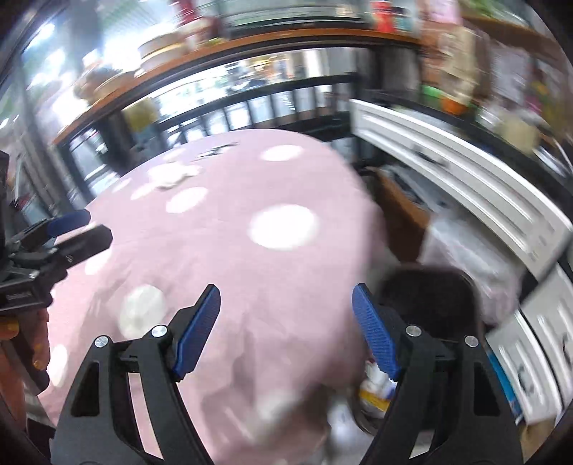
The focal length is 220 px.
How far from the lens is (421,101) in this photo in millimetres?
488

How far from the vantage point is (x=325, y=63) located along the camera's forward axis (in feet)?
3.639

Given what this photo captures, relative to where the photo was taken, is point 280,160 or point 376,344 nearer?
point 376,344

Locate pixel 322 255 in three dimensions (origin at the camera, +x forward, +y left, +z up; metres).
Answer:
(0.198, -0.031, -0.022)

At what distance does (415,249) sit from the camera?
2.436 feet

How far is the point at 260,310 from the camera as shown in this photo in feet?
0.554

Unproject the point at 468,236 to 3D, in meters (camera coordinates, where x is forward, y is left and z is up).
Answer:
(0.458, -0.500, -0.013)

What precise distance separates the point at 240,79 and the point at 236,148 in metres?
0.994

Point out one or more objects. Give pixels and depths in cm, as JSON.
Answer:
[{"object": "dark bin", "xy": [430, 297], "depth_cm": 36.8}]

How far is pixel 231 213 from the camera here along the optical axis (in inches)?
10.77

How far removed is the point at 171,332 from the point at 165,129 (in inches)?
52.66

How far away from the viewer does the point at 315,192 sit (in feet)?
0.891

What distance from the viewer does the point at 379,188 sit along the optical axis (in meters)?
0.917

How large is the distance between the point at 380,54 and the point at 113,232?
1.422m

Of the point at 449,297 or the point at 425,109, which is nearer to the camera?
the point at 449,297

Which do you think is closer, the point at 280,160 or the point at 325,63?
the point at 280,160

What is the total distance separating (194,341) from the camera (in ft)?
0.250

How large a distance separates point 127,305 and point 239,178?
25.0 cm
